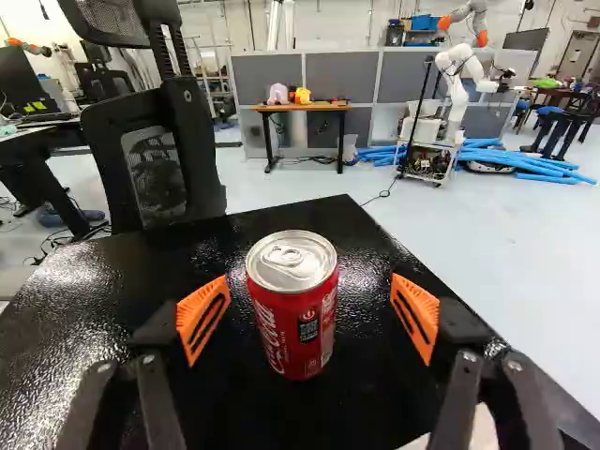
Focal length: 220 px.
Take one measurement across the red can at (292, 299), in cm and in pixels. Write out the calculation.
Real span ≈ 11.3 cm
Edges: (292, 230), (292, 379)
Apparent span = 379 - 230 = 149 px
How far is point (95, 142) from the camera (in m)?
0.38
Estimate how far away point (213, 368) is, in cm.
18.4
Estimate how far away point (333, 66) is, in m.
2.47
